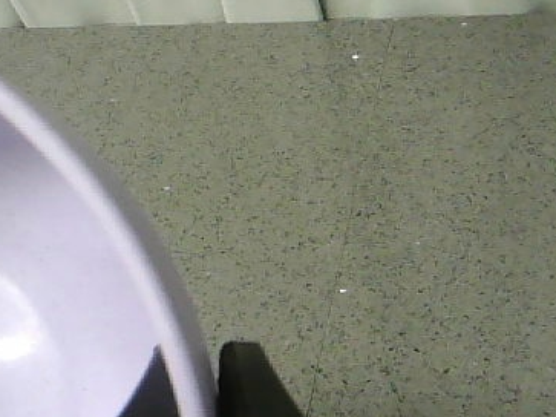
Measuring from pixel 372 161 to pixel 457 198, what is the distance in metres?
0.071

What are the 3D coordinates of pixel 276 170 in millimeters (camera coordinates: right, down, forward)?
(-1, -30, 604)

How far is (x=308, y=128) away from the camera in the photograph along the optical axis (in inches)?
24.65

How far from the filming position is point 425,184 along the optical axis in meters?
0.566

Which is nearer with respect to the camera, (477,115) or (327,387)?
(327,387)

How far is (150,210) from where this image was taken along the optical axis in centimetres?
60.5

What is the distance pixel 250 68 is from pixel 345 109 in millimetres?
107

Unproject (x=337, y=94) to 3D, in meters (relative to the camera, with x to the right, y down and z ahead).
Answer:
(0.049, -0.095, 0.642)

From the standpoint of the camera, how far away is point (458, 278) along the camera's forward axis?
0.514 meters

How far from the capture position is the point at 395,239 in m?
0.541

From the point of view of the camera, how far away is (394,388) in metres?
0.474

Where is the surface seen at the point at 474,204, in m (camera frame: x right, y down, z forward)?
(0.136, -0.003, 0.548)

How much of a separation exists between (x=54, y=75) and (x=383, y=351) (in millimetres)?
441

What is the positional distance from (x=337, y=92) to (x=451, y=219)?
0.528 ft

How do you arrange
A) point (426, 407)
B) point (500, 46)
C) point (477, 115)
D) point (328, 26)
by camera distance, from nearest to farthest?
point (426, 407) < point (477, 115) < point (500, 46) < point (328, 26)

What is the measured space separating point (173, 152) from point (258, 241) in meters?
0.128

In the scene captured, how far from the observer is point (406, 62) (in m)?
0.648

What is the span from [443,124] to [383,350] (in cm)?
19.7

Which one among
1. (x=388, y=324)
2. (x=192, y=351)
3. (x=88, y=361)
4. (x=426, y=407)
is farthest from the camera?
(x=388, y=324)

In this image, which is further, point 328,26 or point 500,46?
point 328,26

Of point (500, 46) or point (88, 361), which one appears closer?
point (88, 361)

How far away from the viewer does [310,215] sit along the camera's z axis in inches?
22.44

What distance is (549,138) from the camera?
1.869 feet
